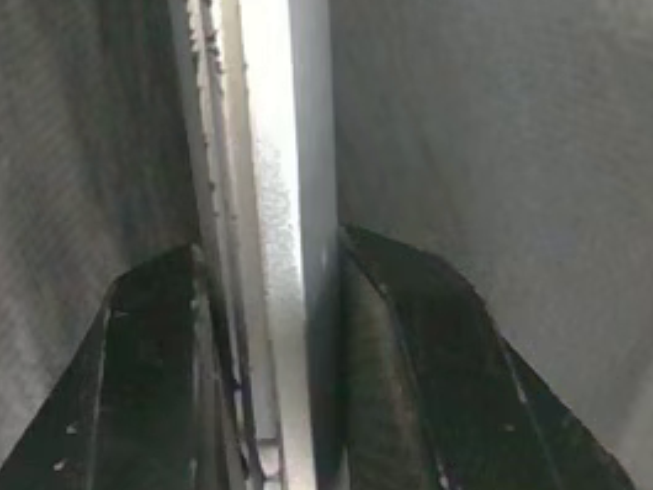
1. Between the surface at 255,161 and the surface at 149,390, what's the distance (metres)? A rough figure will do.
0.02 metres
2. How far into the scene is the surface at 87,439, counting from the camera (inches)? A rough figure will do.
3 inches
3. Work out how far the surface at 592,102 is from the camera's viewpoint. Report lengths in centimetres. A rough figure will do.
11 centimetres
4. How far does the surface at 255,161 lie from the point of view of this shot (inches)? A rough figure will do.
3 inches
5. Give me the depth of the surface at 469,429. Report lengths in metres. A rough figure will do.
0.07 metres
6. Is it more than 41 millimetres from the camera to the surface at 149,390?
Yes
